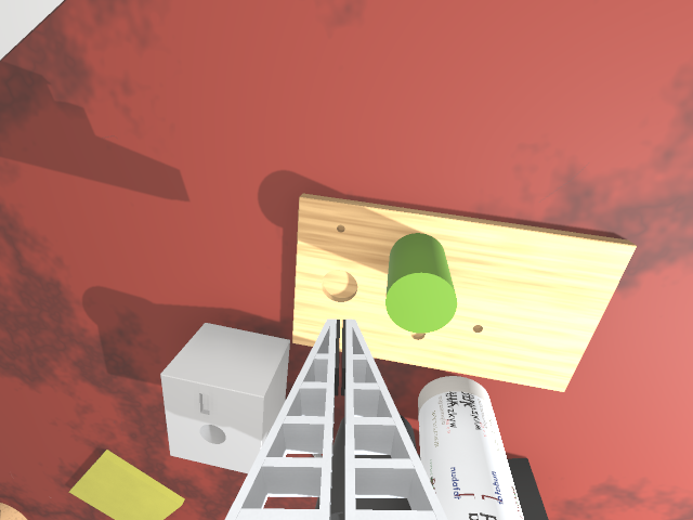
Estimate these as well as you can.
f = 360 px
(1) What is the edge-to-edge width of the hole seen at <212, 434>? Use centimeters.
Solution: 1.8
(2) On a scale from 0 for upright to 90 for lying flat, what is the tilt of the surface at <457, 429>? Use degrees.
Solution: 0
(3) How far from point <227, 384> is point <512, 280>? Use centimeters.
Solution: 18.3
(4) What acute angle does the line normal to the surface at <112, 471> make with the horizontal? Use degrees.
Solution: 90
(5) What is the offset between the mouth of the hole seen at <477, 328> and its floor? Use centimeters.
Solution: 0.4
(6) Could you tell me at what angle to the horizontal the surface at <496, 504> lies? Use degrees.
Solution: 90
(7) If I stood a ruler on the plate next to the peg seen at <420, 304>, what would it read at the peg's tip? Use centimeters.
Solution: 5.1
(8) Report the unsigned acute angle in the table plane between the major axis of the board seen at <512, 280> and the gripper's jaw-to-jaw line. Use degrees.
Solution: 5
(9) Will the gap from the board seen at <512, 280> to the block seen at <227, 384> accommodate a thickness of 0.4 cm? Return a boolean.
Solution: True
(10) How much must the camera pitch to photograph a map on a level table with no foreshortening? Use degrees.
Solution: 26
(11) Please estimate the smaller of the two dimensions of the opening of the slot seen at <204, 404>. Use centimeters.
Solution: 0.6
